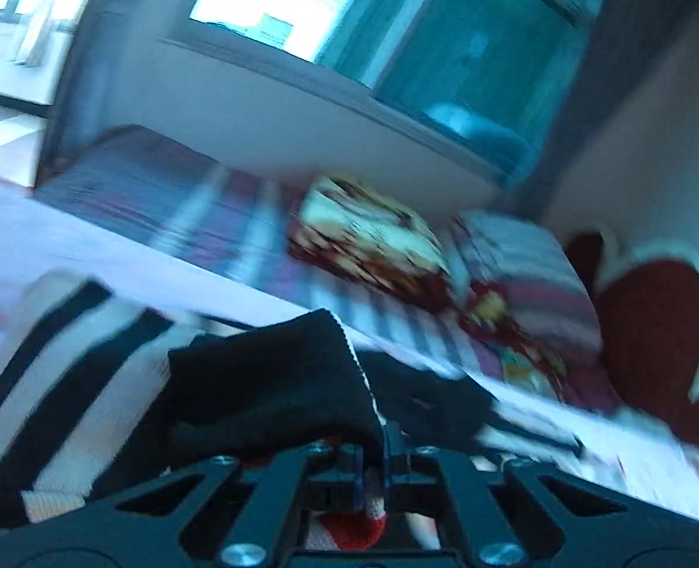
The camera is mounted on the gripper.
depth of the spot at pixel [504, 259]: 139 centimeters
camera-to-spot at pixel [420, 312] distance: 120 centimeters
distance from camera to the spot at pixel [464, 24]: 156 centimeters
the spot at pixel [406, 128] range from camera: 169 centimeters
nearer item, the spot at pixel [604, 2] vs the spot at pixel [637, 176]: The spot at pixel [604, 2]
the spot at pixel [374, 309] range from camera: 111 centimeters
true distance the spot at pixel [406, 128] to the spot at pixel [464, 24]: 54 centimeters
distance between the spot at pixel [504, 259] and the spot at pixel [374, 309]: 55 centimeters
